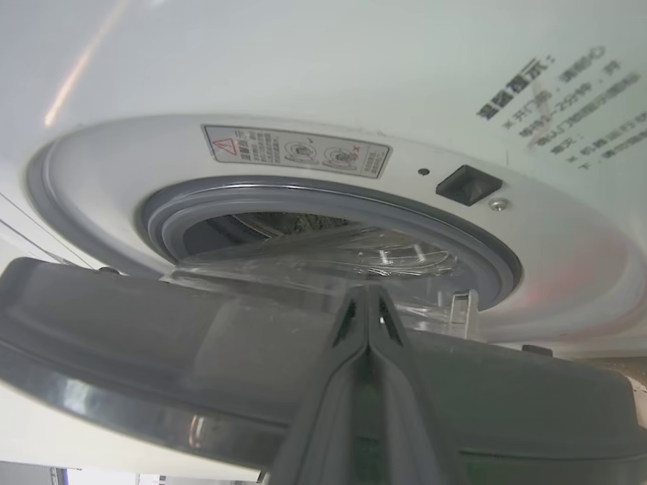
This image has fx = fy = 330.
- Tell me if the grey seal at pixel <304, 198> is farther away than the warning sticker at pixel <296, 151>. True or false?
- True.
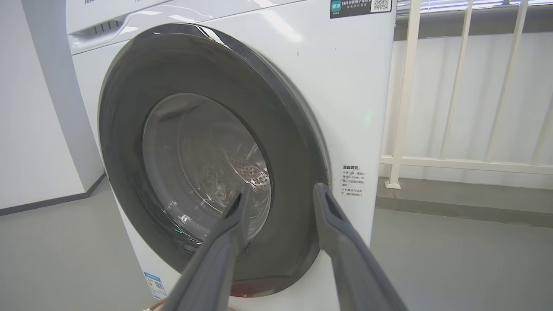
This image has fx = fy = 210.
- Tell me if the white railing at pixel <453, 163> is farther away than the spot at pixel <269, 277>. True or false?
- True.
